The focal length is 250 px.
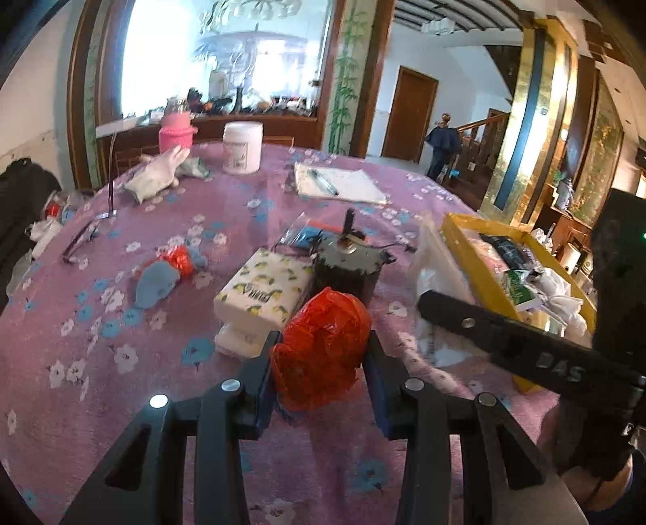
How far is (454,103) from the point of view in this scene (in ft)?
12.383

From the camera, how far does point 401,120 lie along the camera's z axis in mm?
4117

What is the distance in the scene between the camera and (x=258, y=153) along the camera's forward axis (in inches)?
19.16

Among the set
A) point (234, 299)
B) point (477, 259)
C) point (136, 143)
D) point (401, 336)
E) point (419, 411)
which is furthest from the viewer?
point (136, 143)

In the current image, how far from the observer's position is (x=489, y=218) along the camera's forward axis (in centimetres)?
188.9

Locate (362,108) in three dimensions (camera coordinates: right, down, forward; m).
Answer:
(0.218, -0.900, 1.131)

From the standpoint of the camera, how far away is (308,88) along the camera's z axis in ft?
3.413

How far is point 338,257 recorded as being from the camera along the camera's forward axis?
0.654 ft

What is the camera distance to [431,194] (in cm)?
58.6

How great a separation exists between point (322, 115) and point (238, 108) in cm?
43.6

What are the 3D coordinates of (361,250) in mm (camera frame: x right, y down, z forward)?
(34, -18, 209)

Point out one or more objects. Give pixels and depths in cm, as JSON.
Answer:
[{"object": "purple floral table", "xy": [121, 323], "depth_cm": 16.5}, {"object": "crumpled red plastic bag", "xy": [323, 347], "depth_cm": 9.7}]

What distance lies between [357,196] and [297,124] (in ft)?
2.777

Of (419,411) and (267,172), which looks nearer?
(419,411)

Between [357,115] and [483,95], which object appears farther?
[483,95]

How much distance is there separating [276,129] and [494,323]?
3.997 feet

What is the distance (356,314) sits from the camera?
0.105 metres

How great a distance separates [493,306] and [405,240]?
16.1cm
